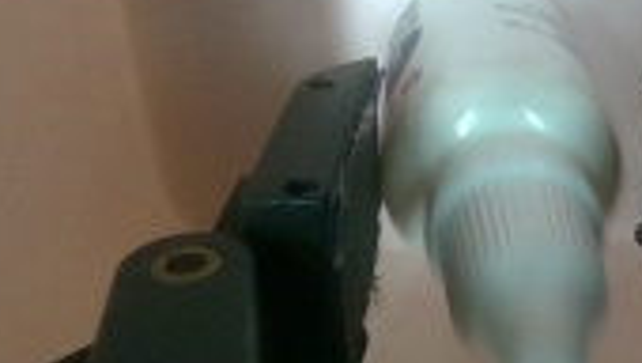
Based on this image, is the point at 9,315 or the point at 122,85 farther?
the point at 9,315

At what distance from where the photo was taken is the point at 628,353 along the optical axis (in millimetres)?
178

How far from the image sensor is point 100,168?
0.546ft

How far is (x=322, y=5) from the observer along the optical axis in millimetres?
142

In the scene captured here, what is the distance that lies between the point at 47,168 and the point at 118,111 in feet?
0.067

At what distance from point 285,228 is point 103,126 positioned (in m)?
0.092

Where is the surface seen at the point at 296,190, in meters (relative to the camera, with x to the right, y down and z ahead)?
(-0.002, 0.001, 0.082)

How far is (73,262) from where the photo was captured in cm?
18.1

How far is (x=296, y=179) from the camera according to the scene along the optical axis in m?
0.082

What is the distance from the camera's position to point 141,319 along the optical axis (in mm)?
69

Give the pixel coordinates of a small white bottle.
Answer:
(496,153)

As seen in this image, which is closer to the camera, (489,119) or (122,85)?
(489,119)

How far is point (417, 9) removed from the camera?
0.121 metres

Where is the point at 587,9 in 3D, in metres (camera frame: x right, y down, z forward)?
(0.046, -0.030, 0.136)

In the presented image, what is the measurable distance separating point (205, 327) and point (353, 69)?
2.25 inches

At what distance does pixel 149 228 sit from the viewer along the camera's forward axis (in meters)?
0.173

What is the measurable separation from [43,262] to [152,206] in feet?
0.095

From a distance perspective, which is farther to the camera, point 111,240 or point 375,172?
point 111,240
